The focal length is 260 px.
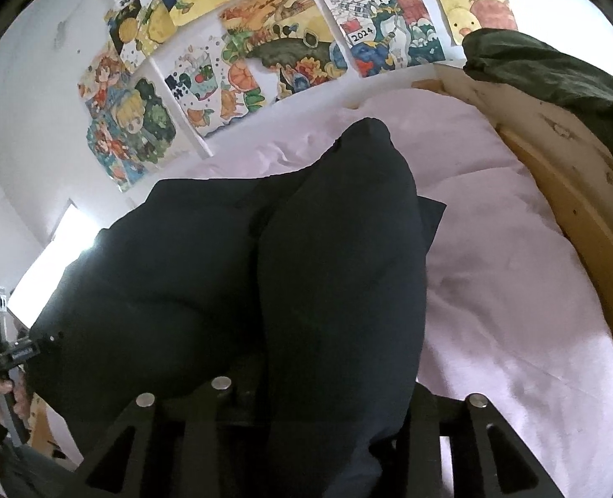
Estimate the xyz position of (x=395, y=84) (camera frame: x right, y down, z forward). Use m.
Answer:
(0.248, -0.478, 0.600)

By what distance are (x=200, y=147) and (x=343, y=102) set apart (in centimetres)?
50.6

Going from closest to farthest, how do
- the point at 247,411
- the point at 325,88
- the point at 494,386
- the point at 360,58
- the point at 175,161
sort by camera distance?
1. the point at 247,411
2. the point at 494,386
3. the point at 360,58
4. the point at 325,88
5. the point at 175,161

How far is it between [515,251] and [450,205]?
0.311ft

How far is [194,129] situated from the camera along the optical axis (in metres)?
0.76

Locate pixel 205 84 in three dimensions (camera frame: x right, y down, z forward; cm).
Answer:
(-31.7, -52.6, 65.0)

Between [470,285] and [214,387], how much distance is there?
0.21m

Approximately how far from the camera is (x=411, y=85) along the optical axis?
57.7 centimetres

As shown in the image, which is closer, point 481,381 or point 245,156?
point 481,381

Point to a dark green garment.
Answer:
[567,80]

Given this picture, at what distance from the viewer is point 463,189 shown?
253mm

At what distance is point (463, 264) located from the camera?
20.5 cm

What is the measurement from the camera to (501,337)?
0.14 meters

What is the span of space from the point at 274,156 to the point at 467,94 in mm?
477

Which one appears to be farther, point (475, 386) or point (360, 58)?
point (360, 58)

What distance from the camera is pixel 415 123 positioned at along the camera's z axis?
366mm

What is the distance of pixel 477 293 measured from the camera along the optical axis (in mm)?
179

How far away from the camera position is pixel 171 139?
2.604 feet
